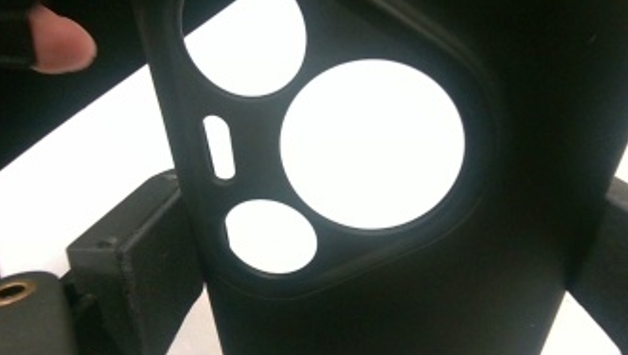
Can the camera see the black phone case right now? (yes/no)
Yes

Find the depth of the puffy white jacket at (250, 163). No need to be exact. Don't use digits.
Not found

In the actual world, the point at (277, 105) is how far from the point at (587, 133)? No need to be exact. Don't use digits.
Two inches

